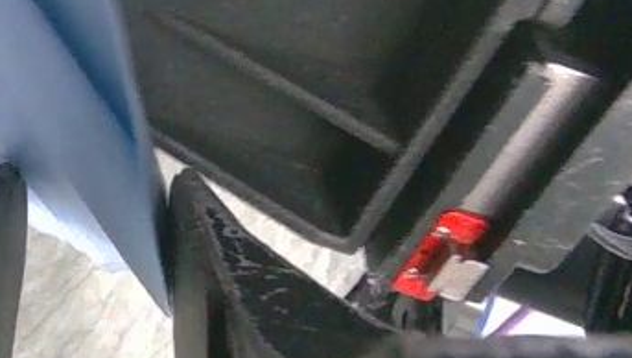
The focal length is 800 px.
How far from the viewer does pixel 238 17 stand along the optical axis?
0.442 ft

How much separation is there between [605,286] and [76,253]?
270mm

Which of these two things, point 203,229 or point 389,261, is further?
point 389,261

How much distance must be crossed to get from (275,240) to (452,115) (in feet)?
0.51

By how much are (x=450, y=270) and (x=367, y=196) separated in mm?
17

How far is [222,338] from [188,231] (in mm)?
37

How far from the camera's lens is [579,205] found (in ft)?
0.44

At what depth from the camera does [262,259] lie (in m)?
0.10

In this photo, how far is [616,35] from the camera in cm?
12.5

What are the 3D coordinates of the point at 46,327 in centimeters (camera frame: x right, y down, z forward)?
(-6.6, 3.7, 19.2)

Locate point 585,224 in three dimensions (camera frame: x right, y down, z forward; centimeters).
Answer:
(4.0, 0.6, 13.5)

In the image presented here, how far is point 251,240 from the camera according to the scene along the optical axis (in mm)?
108

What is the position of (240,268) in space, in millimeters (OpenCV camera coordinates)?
(-9, 11, 97)

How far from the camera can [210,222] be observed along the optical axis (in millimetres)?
113

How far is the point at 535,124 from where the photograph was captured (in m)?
0.13

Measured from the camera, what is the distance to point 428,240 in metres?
0.14

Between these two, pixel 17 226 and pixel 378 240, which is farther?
pixel 378 240

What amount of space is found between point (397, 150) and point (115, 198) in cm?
4.8

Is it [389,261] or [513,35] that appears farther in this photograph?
[389,261]

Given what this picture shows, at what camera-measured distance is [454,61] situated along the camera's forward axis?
128 millimetres
